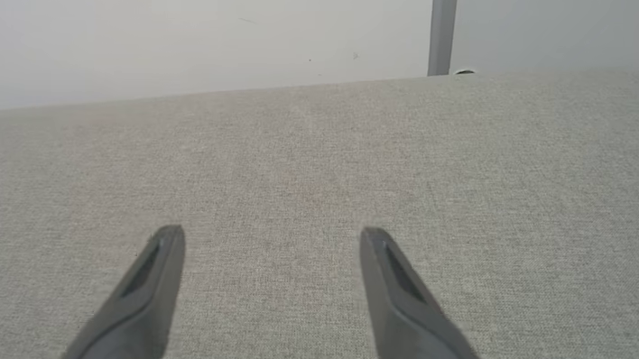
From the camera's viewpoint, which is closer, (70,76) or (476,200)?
(476,200)

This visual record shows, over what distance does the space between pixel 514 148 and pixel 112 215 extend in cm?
27.8

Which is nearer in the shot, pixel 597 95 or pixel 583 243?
pixel 583 243

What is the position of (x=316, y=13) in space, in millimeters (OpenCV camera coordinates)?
(-6, -230, 613)

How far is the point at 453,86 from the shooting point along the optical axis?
0.428m

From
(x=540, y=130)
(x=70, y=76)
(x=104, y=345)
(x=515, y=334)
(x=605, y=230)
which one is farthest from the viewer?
(x=70, y=76)

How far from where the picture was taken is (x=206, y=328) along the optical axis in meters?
0.215

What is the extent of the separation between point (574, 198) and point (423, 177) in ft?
0.281

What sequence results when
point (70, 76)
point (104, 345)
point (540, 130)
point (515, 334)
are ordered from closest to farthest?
point (104, 345) → point (515, 334) → point (540, 130) → point (70, 76)

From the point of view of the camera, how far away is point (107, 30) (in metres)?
0.605

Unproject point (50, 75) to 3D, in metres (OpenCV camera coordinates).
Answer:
(-0.416, -0.161, 0.638)

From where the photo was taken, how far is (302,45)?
0.639m

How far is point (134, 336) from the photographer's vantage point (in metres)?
0.077

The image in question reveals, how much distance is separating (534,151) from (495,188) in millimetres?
57

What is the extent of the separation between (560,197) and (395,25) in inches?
16.36

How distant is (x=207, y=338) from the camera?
211 mm

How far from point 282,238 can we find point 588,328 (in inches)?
5.92

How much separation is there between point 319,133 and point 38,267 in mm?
214

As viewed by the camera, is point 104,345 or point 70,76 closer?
point 104,345

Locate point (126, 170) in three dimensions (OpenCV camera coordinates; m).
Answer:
(-0.145, -0.006, 0.321)

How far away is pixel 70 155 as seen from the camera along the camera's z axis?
0.347 m

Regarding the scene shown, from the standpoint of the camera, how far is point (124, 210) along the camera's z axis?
28.4cm

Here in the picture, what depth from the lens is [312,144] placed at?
0.338 metres
